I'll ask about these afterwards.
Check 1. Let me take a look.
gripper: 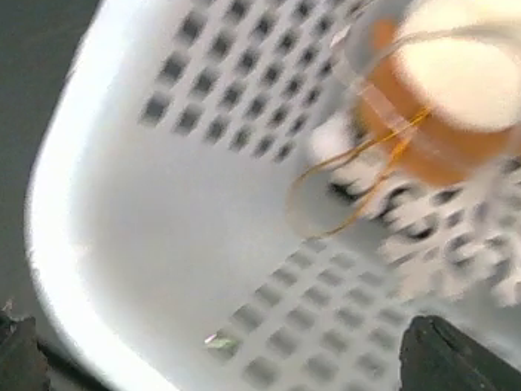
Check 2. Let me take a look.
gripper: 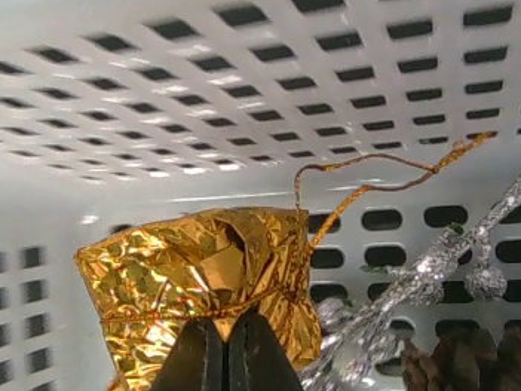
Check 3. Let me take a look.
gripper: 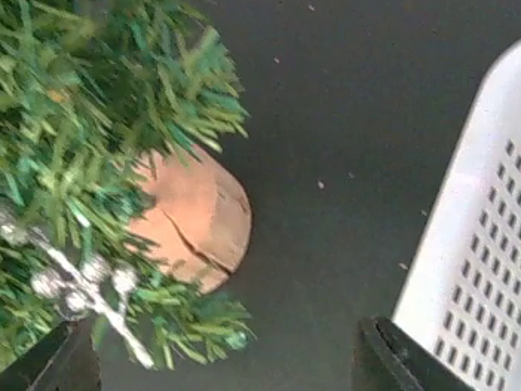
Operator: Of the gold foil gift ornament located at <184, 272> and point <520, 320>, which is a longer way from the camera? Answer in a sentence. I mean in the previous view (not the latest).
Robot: Given the gold foil gift ornament located at <184, 272> and point <520, 320>, the farther one from the lens is point <520, 320>.
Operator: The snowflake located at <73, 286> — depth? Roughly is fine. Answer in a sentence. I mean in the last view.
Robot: The picture puts the snowflake located at <73, 286> at a depth of 7 in.
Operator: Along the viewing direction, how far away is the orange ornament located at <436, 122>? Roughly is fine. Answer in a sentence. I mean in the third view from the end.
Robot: Measured from the camera, the orange ornament located at <436, 122> is 7 in away.
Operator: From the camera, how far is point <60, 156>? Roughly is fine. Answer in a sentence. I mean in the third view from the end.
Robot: Point <60, 156> sits 5 in from the camera.
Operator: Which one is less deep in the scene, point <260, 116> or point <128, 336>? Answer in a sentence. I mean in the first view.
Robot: Of point <260, 116> and point <128, 336>, the camera is closer to point <128, 336>.
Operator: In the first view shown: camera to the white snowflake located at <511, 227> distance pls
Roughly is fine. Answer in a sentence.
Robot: The distance between the lens and the white snowflake located at <511, 227> is 7 in.
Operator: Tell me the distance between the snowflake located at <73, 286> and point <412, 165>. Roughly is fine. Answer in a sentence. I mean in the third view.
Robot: A string stretched from the snowflake located at <73, 286> to point <412, 165> would measure 9 in.
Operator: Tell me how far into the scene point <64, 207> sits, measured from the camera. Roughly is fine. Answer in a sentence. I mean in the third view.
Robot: The estimated depth of point <64, 207> from the camera is 6 in.
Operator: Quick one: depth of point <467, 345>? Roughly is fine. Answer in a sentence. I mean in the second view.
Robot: The distance between the lens and point <467, 345> is 5 in.
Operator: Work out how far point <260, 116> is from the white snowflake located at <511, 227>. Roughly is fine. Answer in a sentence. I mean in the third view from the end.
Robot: In the real scene, point <260, 116> and the white snowflake located at <511, 227> are separated by 3 in, point to point.
